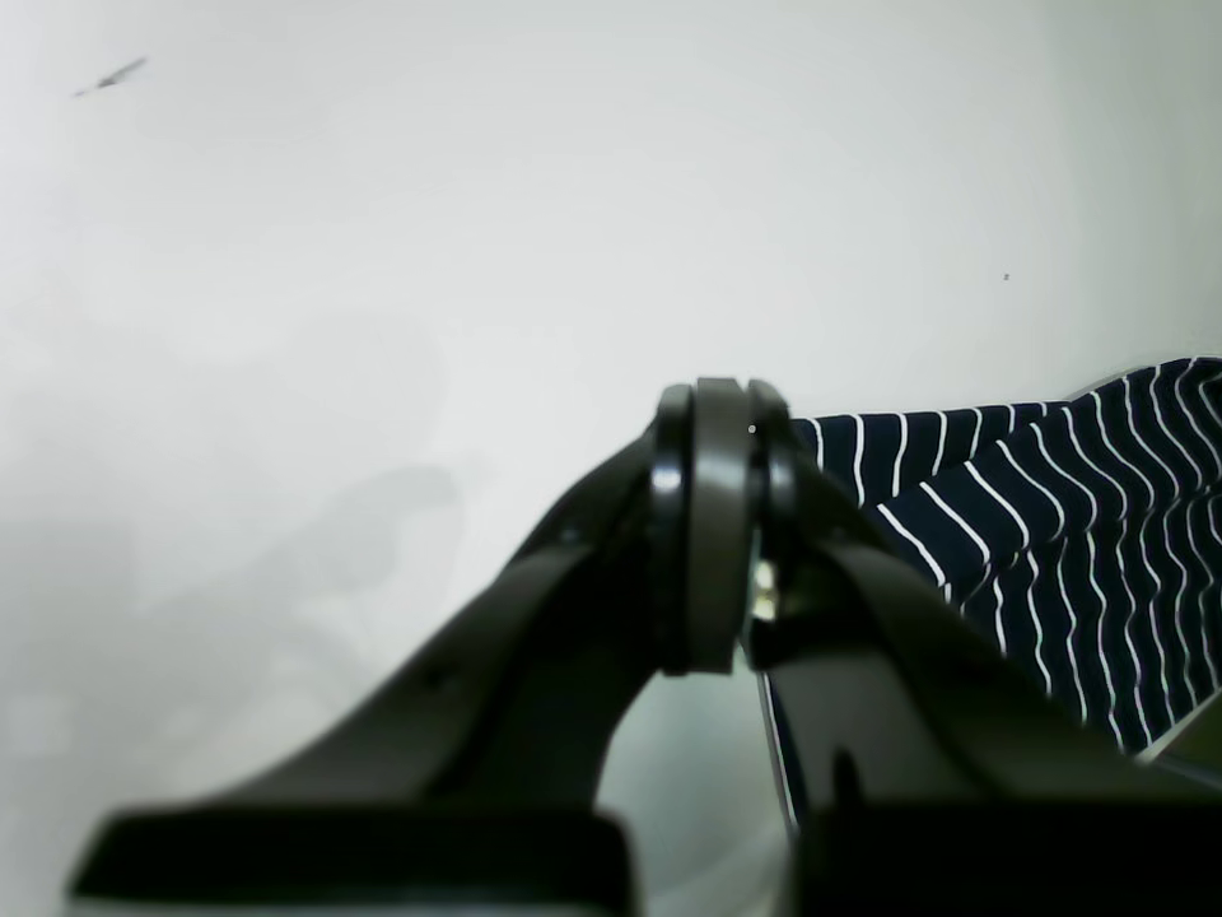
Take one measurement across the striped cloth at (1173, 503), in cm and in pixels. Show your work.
Real size ≈ 21.0 cm
Opposite edges: (1147, 368), (1211, 696)
Size in pixels = sqrt((1211 - 1147)^2 + (696 - 368)^2) = 334 px
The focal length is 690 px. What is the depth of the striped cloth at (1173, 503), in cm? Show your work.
Depth = focal length * real size / size in pixels = 690 * 21.0 / 334 = 43.4 cm
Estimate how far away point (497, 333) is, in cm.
23.2
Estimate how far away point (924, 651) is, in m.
0.07
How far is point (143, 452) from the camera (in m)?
0.19
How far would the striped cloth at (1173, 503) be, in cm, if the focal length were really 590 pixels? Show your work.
Depth = focal length * real size / size in pixels = 590 * 21.0 / 334 = 37.1 cm
